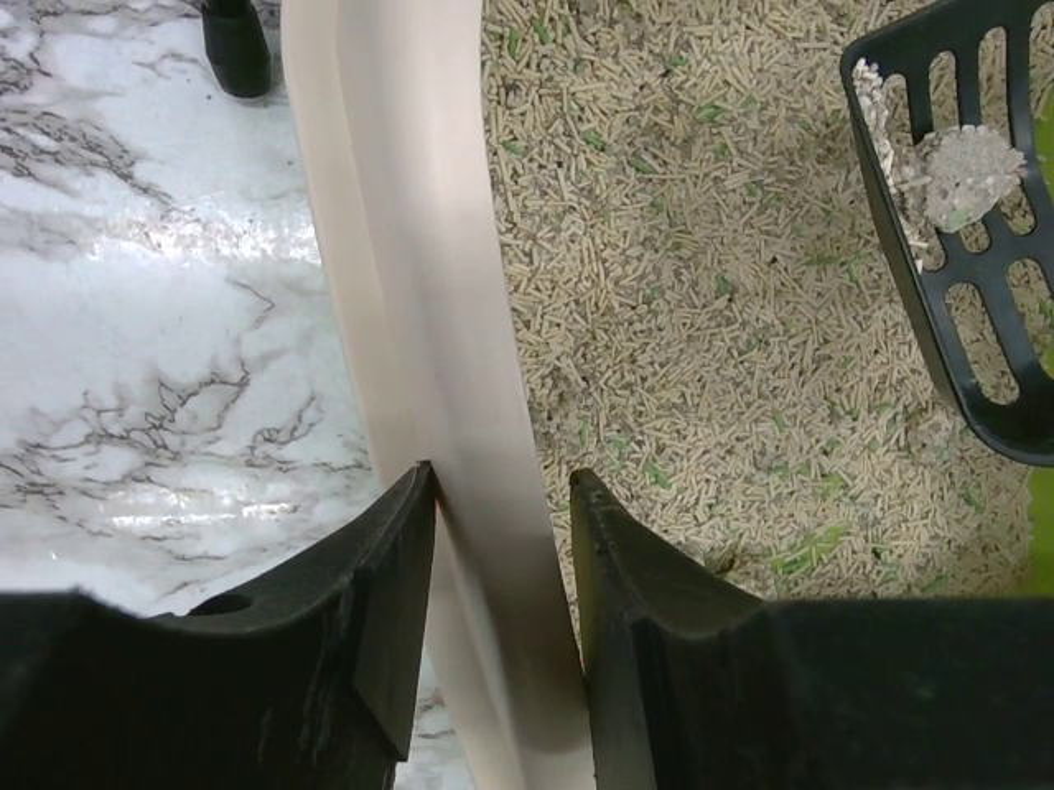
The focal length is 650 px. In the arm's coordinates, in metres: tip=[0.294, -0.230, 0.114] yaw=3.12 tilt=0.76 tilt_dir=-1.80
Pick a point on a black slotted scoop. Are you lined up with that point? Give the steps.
Black slotted scoop: at (1015, 428)
Where the gripper would land if lowered vertically: (503, 484)
Offset right in the picture ≈ 0.128 m
Offset up in the picture ≈ 0.010 m
Picture right, in the arm's axes = (cos(yaw), sin(yaw)) = (cos(3.12), sin(3.12)) = (-1.000, 0.022)
Picture up, in the arm's axes = (-sin(yaw), cos(yaw)) = (-0.022, -1.000)
Move = offset right * picture right + offset up * picture up = 0.128 * (-1.000, 0.022) + 0.010 * (-0.022, -1.000) = (-0.128, -0.007) m
Target = tip + move = (0.294, -0.230) + (-0.128, -0.007) = (0.166, -0.237) m
Length of the move = sqrt((-0.128)^2 + (-0.007)^2) = 0.128 m
Lined up (within 0.02 m)? 0.128 >= 0.02, so no
